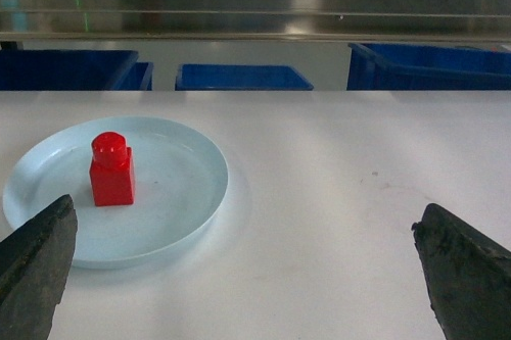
How far off is the smooth red plastic block from whoever took this picture? Round it.
32 cm from the camera.

For my lab report, what is the width of the smooth red plastic block? Round it.
Best guess: 3 cm.

How far from the camera would you say the blue bin @ 388,67 is? Round it.
Looks like 80 cm.

